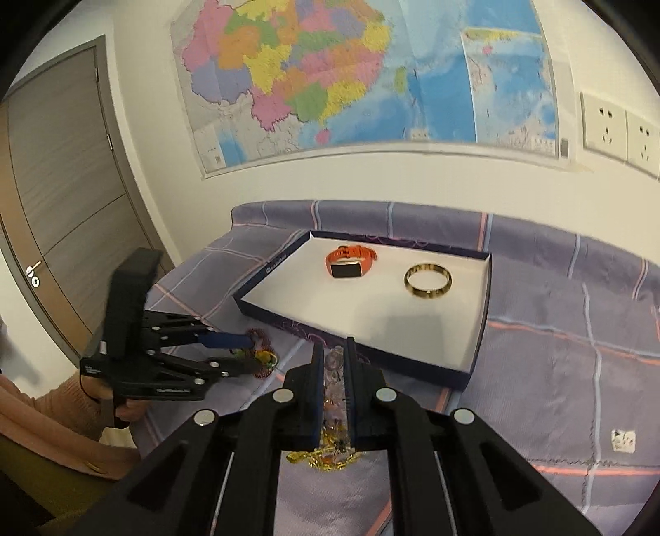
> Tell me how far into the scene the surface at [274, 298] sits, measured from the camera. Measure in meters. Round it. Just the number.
0.35
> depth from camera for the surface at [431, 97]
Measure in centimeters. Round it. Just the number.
28
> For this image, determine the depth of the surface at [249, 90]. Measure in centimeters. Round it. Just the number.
42
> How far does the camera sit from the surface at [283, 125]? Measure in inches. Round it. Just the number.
18
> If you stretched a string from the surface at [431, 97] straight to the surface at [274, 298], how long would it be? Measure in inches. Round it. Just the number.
15
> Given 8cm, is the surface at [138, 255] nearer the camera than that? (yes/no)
No
